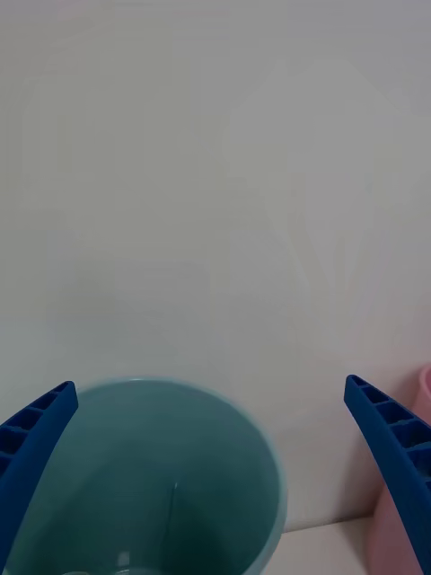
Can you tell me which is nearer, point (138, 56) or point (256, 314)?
point (138, 56)

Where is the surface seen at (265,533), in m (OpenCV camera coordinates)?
(0.028, 0.135, 0.193)

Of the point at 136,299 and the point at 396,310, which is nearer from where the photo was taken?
the point at 136,299

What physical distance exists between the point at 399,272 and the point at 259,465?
0.201m

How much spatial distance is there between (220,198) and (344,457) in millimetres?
308

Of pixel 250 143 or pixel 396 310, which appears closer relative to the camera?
pixel 250 143

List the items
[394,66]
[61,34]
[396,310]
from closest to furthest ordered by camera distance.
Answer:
[61,34] < [394,66] < [396,310]

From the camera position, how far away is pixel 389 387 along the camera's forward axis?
35.6 centimetres

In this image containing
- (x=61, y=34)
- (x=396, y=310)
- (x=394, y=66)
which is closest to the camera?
(x=61, y=34)

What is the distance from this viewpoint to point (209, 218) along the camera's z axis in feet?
0.843

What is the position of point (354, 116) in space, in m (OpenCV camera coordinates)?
(0.102, -0.126, 0.256)

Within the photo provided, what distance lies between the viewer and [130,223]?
247 mm

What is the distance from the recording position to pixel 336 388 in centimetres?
34.0

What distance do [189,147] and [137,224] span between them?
0.207 ft

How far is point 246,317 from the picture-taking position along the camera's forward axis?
0.955ft

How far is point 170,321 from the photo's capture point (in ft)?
0.909

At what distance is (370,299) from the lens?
31.2 centimetres

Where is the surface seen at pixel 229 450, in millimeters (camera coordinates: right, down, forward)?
(11, 120, 262)

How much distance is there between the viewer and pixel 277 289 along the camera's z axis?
0.288 metres

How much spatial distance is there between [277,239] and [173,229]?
0.081 metres

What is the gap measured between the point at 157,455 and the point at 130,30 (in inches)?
12.08

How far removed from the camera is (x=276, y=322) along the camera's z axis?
11.76 inches

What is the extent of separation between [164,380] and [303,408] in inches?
5.74
